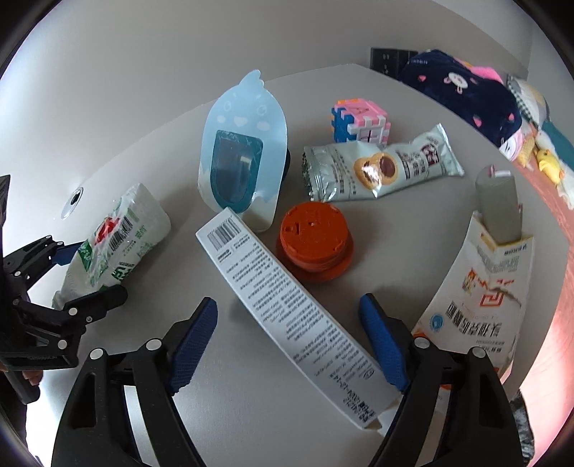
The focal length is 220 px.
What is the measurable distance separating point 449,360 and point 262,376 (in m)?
0.095

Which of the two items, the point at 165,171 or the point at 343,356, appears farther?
the point at 165,171

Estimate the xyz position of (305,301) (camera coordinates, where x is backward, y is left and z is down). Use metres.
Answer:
(-0.098, -0.008, 0.027)

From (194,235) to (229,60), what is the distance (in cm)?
28.4

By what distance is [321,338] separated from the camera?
9.0 centimetres

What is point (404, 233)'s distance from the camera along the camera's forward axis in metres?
0.136

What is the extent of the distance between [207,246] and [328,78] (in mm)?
326

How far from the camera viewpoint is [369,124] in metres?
0.147

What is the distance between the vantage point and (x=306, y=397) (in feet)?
0.319

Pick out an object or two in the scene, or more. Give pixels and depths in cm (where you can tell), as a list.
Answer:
- opened medicine carton (484, 287)
- orange round lid (314, 239): 10.8 cm
- blue blister pack (244, 144): 12.7 cm
- long white box (287, 305): 9.8 cm
- silver snack wrapper (380, 169): 14.4 cm

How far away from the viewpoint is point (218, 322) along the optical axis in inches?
4.87

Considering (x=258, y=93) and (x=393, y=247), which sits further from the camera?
(x=393, y=247)

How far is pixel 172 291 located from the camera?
13.7 cm

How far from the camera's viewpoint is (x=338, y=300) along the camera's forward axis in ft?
0.400

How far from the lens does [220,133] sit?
0.439 ft

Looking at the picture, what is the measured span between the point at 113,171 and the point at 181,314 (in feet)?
0.848

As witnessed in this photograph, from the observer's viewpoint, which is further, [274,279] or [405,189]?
[405,189]

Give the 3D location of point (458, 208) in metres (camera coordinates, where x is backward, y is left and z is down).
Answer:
(-0.138, -0.140, -0.027)
